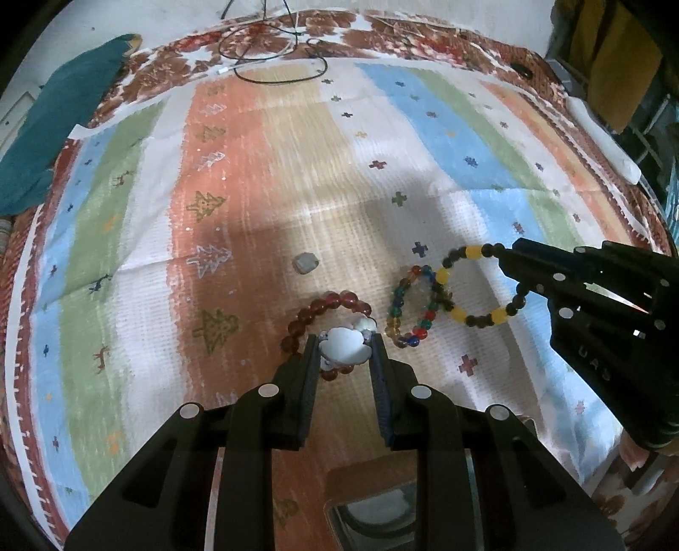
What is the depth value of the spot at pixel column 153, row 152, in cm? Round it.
The depth is 26 cm.

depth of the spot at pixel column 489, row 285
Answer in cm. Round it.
About 22 cm from the camera.

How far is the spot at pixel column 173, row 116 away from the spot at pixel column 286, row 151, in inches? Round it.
Roughly 9 in in a straight line.

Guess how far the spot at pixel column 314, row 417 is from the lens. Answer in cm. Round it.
The depth is 17 cm.

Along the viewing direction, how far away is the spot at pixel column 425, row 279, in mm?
Roughly 223 mm from the viewpoint.

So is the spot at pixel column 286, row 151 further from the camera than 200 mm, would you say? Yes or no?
Yes

